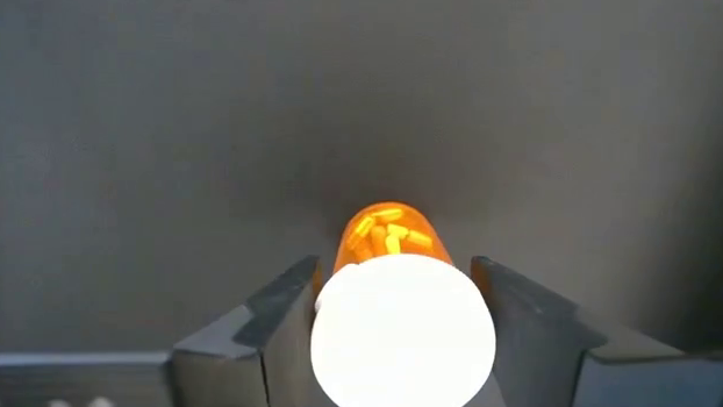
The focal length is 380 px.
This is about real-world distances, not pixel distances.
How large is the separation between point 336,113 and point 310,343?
3.41 inches

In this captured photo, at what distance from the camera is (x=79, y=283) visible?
0.163m

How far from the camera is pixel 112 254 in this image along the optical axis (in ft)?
0.523

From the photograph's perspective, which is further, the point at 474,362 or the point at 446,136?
the point at 446,136

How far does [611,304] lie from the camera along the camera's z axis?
0.164m

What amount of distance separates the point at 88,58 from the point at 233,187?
2.76 inches

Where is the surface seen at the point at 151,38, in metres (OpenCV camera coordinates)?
(-0.077, -0.060, 0.138)

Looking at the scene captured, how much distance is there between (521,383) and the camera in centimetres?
7.8

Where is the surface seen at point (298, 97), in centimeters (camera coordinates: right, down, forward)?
(-2.4, -4.0, 14.2)

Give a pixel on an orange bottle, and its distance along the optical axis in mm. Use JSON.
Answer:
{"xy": [387, 245], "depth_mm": 109}

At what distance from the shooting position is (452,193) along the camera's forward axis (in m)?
0.151

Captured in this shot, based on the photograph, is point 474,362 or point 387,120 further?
point 387,120

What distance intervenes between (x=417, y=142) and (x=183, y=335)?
0.441 ft

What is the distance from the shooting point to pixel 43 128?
0.480 feet

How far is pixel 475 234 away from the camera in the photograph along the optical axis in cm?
15.6

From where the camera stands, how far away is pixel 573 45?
0.137 m

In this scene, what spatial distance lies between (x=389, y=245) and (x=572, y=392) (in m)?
0.058

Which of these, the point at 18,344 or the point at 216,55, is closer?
the point at 216,55
